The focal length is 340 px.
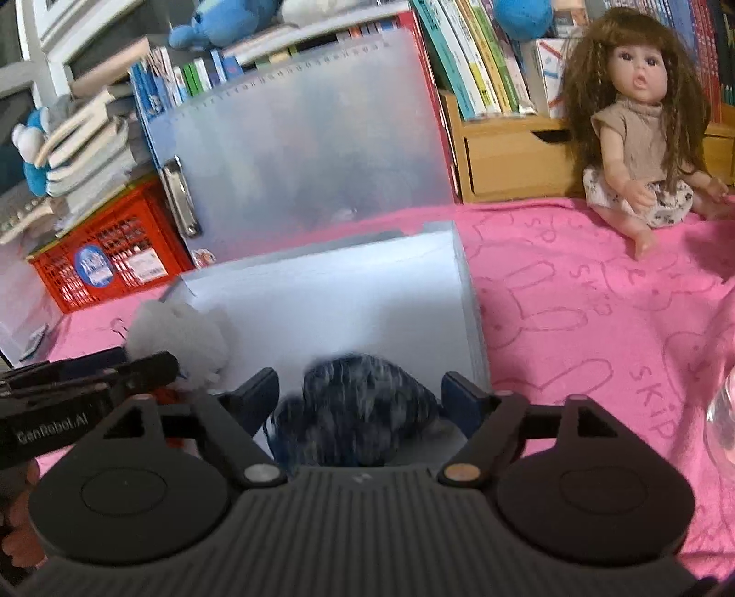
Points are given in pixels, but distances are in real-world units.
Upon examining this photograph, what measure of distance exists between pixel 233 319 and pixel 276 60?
294 mm

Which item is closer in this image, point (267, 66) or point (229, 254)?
point (267, 66)

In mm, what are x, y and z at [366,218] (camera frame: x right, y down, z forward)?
(4, -81, 375)

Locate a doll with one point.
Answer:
(643, 138)

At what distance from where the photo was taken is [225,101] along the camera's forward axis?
1.029 feet

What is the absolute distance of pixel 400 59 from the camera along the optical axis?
0.947 ft

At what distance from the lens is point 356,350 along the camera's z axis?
0.23 metres

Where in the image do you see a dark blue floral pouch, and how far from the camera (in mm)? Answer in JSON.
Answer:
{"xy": [354, 404], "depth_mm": 154}

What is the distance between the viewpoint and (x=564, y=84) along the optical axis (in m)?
0.27

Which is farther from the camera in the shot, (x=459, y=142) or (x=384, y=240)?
(x=459, y=142)

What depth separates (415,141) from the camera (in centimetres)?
33.1

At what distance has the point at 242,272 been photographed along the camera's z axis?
0.34m

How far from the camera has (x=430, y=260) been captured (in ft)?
0.95

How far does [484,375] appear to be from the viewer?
5.99 inches

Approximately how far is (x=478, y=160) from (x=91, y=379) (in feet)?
1.28

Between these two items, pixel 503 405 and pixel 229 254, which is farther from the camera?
pixel 229 254

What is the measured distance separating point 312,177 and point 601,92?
12.92 inches

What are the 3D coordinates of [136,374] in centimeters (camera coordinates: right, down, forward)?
(-11.2, 4.1, 14.0)

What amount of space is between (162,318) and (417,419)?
7.52 inches
